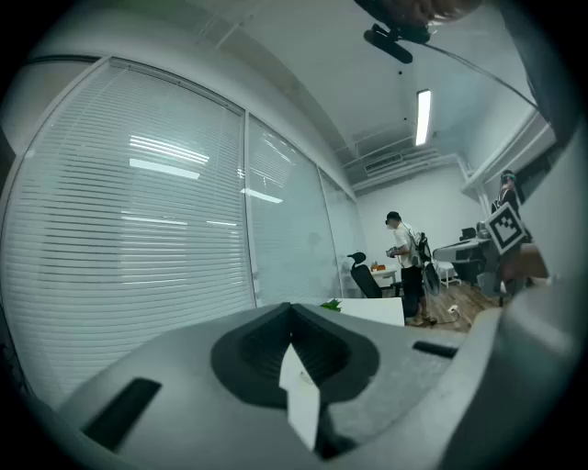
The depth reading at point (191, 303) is 40.9 cm.
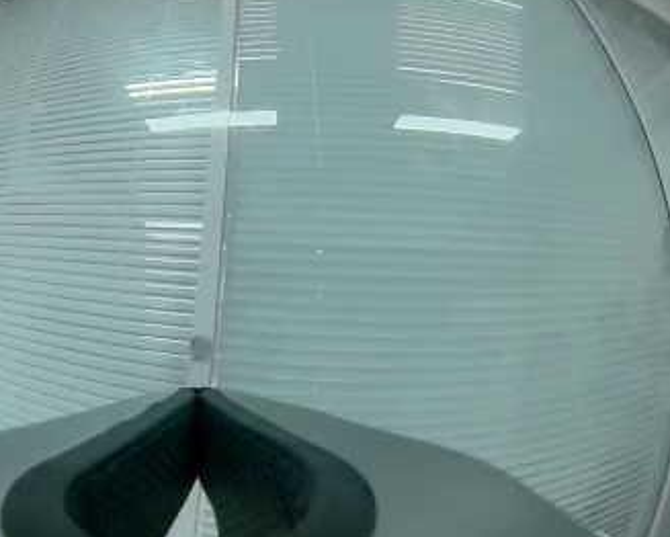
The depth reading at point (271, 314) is 45.2 cm.
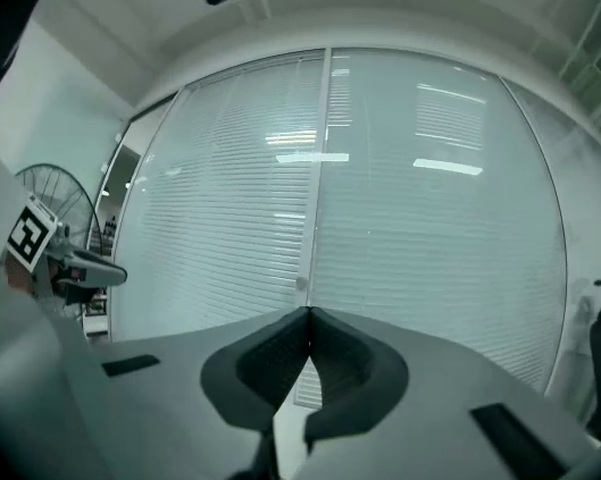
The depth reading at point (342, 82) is 54.4 cm.
